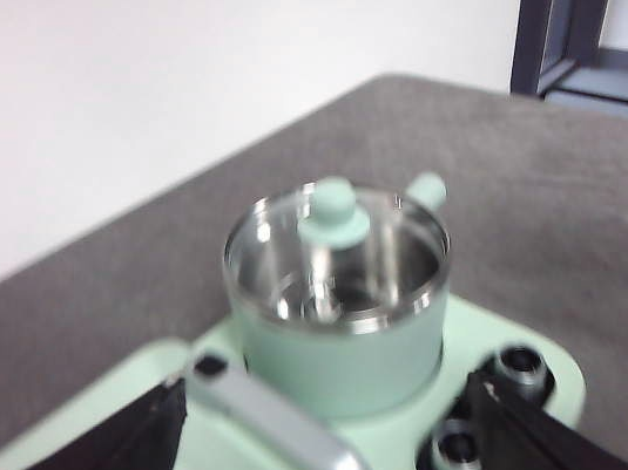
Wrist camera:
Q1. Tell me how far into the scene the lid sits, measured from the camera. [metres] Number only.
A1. 0.360

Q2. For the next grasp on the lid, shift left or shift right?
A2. right

